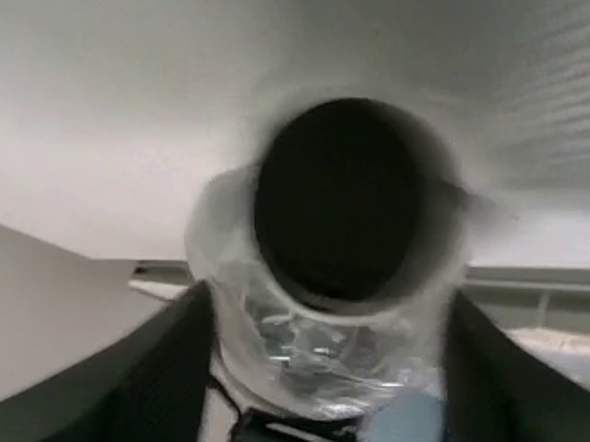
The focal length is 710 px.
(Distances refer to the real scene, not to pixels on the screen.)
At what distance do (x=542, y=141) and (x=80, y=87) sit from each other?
0.116 metres

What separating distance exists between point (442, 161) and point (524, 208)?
2.6cm

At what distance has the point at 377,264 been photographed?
0.134 metres

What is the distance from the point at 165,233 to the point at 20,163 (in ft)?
0.284

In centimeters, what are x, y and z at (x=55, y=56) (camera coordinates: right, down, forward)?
(-5.4, -3.7, 16.5)

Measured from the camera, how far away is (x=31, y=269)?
718mm

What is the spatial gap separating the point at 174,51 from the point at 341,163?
0.129ft

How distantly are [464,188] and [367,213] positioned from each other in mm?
35

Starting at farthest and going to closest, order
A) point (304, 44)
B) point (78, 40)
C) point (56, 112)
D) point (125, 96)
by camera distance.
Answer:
point (56, 112)
point (125, 96)
point (78, 40)
point (304, 44)

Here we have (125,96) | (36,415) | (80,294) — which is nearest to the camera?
(36,415)

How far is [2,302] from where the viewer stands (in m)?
0.702

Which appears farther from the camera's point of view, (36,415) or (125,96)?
(125,96)

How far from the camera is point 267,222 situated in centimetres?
13.8

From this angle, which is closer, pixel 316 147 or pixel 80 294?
pixel 316 147

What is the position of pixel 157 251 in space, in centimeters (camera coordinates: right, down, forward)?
(-8.7, 1.9, 46.3)

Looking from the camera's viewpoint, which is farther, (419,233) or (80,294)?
(80,294)

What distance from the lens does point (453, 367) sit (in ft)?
0.351

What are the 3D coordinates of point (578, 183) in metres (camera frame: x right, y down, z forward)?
(0.056, -0.007, 0.135)

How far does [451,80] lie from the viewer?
0.113 meters

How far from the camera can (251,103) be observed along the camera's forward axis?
0.153 meters

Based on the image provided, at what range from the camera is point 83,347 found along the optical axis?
74.2 centimetres

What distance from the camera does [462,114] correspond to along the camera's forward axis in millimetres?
123
